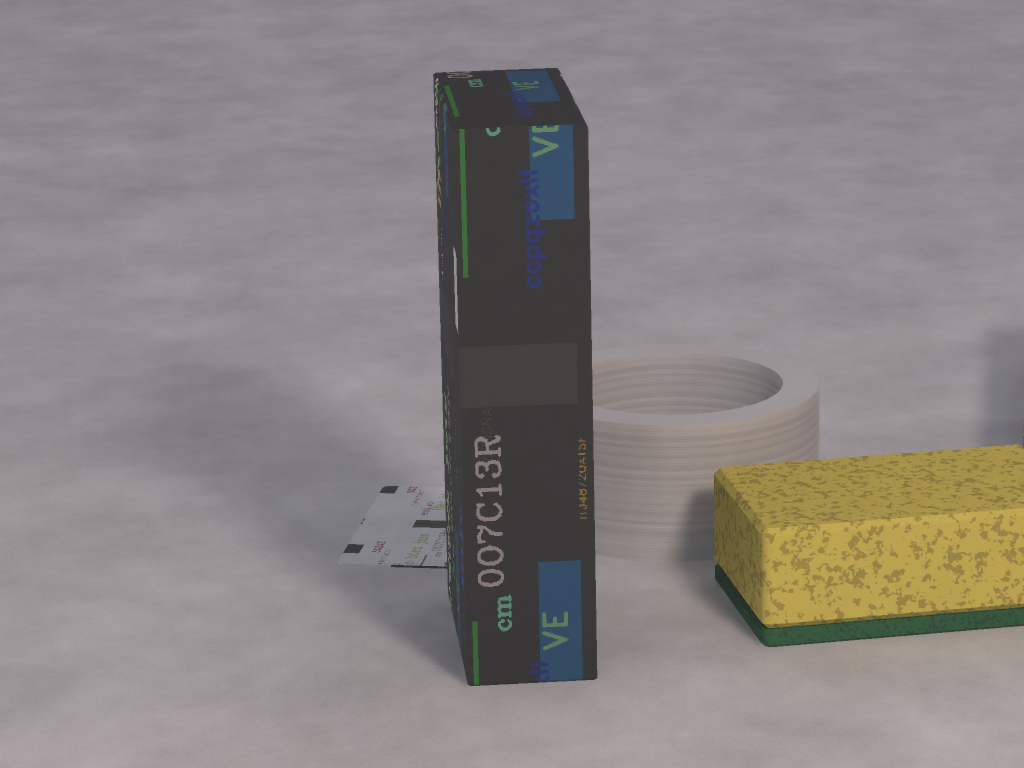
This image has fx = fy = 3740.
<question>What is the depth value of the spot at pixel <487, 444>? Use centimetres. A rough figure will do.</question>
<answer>113</answer>
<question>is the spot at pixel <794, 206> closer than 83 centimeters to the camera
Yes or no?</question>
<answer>No.</answer>
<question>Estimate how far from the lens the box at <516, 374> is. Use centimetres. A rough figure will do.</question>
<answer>112</answer>
